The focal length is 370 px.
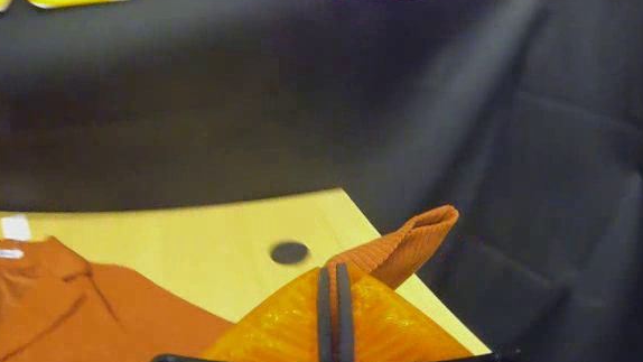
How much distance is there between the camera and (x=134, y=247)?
1.680ft

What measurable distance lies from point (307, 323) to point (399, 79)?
21.82 inches

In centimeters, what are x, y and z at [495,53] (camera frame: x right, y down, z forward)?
(33.7, -26.4, 59.3)

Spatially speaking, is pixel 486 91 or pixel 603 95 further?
pixel 486 91

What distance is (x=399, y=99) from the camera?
1.992 feet

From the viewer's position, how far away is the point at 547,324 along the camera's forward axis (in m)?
0.676

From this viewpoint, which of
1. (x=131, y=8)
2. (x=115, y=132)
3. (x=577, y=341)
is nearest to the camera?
(x=131, y=8)

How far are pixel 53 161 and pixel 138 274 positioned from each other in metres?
0.239

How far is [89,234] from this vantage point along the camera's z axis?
1.681 ft

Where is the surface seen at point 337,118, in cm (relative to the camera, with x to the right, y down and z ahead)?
(2.7, -11.7, 59.0)

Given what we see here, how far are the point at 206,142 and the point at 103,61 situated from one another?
0.211m

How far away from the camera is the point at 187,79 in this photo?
0.461m

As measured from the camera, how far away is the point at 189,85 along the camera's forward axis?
46.8 cm

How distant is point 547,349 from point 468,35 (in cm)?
84.4

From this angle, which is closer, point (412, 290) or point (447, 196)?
point (412, 290)

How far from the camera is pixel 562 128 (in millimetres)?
587

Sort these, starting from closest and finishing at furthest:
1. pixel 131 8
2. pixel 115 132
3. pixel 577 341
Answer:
pixel 131 8 < pixel 115 132 < pixel 577 341

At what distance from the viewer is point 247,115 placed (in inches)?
20.88

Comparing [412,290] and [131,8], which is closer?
[131,8]

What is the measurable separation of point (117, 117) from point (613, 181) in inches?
33.26

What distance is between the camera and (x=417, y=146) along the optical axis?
2.244 ft

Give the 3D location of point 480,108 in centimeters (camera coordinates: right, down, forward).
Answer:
(31.9, -15.5, 66.1)

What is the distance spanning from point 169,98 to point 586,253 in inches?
32.29
